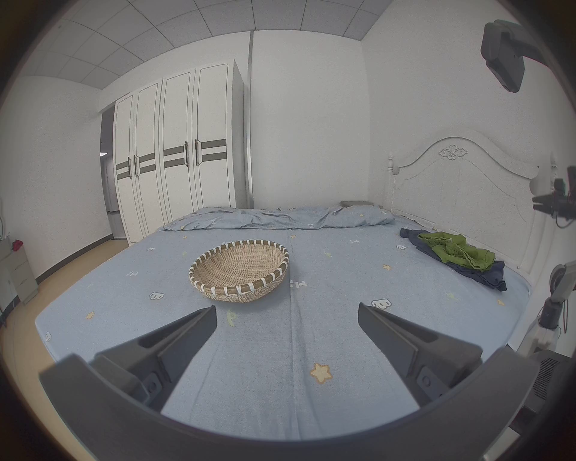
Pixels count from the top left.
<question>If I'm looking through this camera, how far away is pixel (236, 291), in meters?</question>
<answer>0.293 m</answer>
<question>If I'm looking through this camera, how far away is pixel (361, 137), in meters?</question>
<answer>1.705 m</answer>
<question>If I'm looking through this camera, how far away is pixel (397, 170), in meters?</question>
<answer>1.224 m</answer>
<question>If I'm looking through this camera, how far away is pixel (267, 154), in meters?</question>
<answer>1.737 m</answer>
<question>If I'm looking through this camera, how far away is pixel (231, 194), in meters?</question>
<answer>1.371 m</answer>
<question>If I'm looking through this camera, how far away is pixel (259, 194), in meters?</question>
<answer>1.885 m</answer>
